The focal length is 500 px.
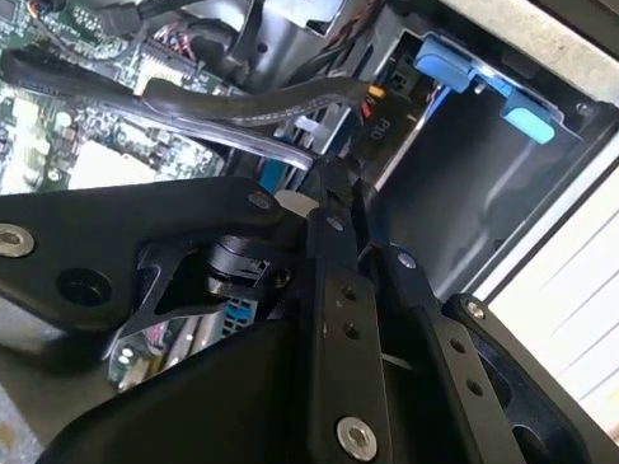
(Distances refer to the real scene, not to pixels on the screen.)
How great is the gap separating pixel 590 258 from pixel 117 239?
368mm

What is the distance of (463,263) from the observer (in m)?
0.20

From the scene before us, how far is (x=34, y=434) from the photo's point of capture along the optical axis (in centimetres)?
6.3

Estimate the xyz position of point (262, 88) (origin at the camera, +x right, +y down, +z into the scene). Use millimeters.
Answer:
(-28, -85, 294)

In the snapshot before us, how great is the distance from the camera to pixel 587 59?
127mm

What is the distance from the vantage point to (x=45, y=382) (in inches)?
2.71

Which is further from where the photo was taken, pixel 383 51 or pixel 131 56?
pixel 131 56

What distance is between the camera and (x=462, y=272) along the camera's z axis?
0.19m

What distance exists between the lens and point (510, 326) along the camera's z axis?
1.312 ft

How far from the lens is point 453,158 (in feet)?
0.78

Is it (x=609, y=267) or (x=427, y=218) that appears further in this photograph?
(x=609, y=267)

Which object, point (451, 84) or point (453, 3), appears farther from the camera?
point (451, 84)

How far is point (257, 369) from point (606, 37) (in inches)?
4.69

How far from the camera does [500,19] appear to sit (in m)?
0.12

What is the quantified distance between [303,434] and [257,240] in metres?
0.05

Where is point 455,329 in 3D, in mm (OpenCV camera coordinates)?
(28, 19, 96)

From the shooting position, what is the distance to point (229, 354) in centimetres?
7.8

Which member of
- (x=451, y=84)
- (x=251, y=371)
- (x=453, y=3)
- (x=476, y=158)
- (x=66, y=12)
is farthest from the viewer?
(x=66, y=12)

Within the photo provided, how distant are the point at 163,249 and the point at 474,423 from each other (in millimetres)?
60

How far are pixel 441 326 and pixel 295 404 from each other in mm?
37

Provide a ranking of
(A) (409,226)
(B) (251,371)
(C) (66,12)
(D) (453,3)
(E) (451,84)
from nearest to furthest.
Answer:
(B) (251,371), (D) (453,3), (E) (451,84), (A) (409,226), (C) (66,12)

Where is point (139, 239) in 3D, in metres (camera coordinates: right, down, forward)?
(-0.029, 0.001, 0.086)

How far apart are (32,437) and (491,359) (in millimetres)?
84
